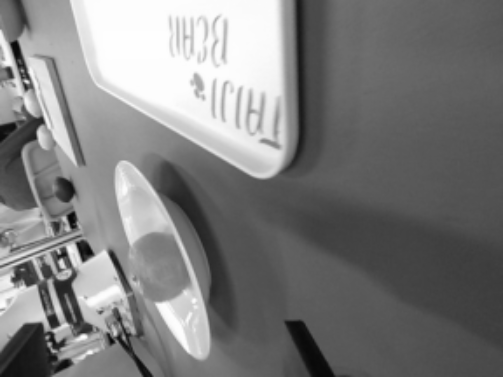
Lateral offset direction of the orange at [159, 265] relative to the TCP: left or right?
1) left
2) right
1
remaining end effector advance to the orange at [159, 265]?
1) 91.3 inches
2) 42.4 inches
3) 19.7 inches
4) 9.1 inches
4
